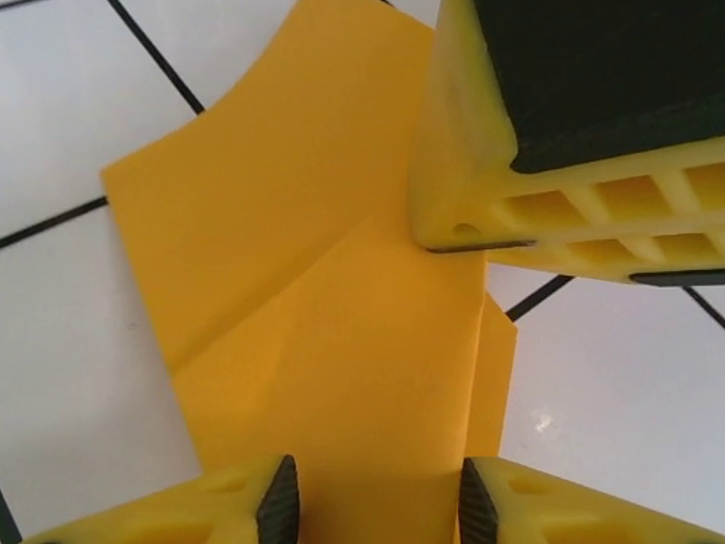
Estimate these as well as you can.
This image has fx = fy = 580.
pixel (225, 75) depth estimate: 8.3 in
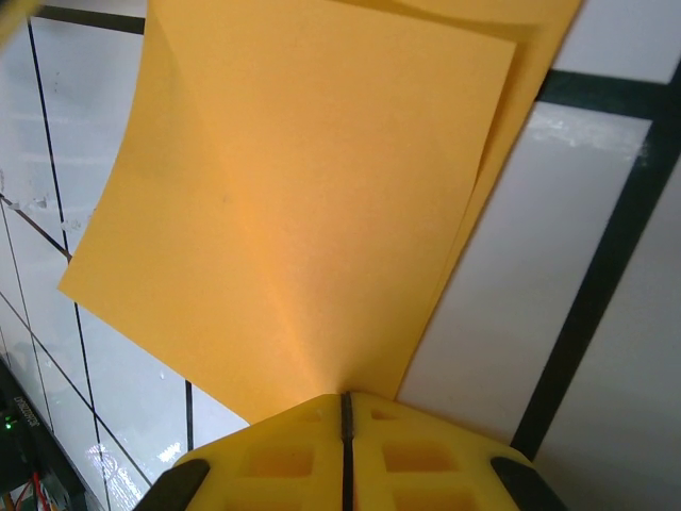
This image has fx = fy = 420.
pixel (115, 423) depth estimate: 8.6 in
